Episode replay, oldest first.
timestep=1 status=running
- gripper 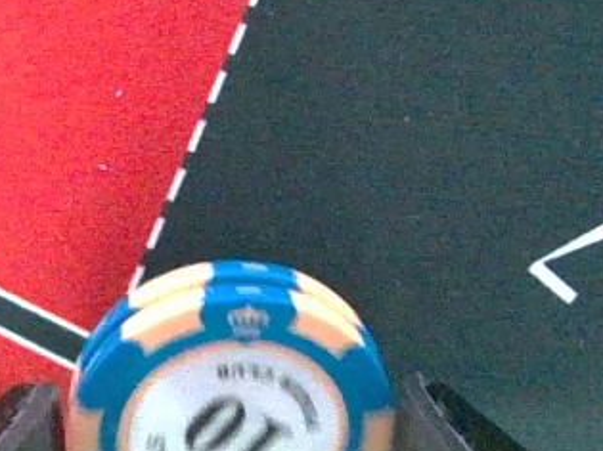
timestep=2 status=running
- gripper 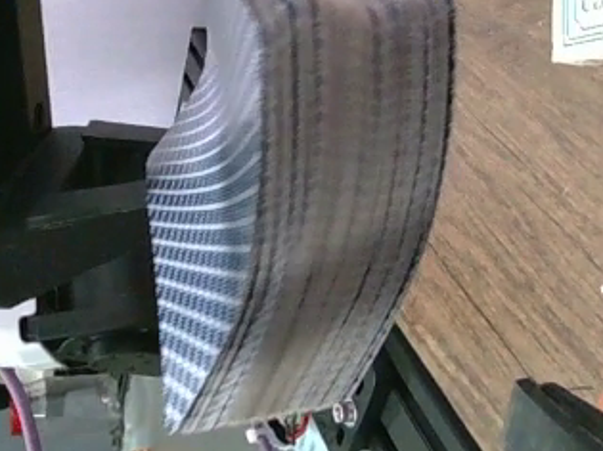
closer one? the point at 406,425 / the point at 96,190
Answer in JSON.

{"answer": "point at 96,190"}

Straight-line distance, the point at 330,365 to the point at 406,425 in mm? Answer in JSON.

{"answer_mm": 257}

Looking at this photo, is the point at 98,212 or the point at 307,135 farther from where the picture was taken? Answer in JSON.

{"answer": "point at 98,212"}

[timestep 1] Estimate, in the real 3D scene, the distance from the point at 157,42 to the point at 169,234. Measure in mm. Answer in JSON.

{"answer_mm": 28}

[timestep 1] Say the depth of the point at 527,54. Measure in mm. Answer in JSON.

{"answer_mm": 115}

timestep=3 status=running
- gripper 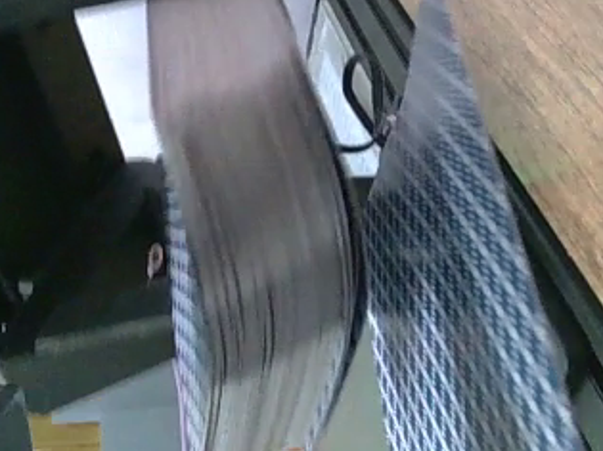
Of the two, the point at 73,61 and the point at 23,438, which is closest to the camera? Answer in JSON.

{"answer": "point at 23,438"}

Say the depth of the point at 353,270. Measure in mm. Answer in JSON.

{"answer_mm": 89}

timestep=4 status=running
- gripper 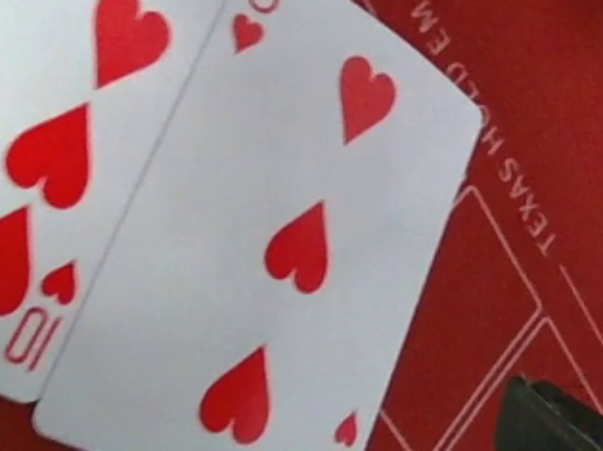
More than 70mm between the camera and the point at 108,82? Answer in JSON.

{"answer": true}

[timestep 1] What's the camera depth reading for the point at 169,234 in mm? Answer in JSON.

{"answer_mm": 108}

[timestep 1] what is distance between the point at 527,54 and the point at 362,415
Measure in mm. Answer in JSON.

{"answer_mm": 58}

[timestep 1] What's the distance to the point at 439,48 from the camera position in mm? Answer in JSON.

{"answer_mm": 112}

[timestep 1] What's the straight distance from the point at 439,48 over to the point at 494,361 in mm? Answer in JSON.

{"answer_mm": 48}

